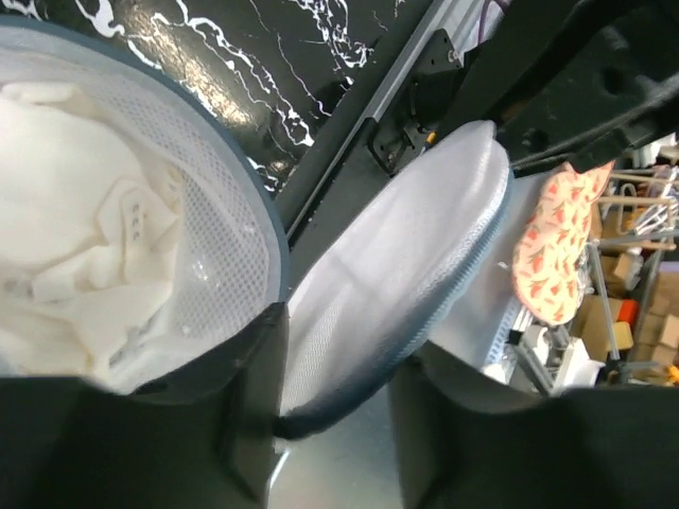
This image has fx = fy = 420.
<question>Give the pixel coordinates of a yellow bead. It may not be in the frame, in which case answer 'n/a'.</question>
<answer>n/a</answer>
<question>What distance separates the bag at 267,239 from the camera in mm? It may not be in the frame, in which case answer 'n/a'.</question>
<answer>239 mm</answer>
